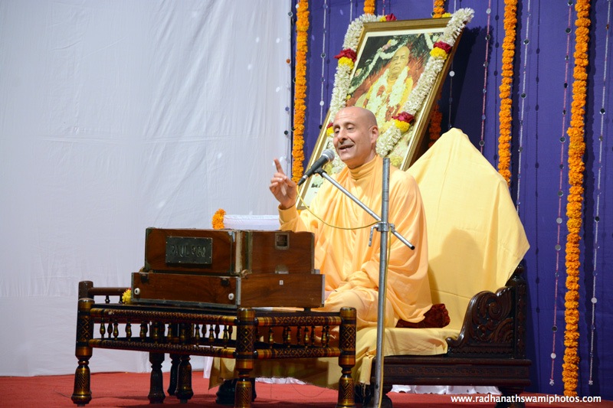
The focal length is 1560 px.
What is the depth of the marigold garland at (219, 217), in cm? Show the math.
Edge pixels: (219, 208), (217, 229)
Physical size across the view ≈ 14.7 cm
Size in pixels = sqrt((219 - 217)^2 + (229 - 208)^2) = 21 px
Distance = focal length * physical size / size in pixels = 1560 * 14.7 / 21 = 1092.0 cm
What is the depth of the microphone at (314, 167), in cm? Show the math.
Edge pixels: (298, 185), (333, 150)
Physical size across the view ≈ 20.1 cm
Size in pixels = sqrt((333 - 298)^2 + (185 - 150)^2) = 49 px
Distance = focal length * physical size / size in pixels = 1560 * 20.1 / 49 = 639.9 cm
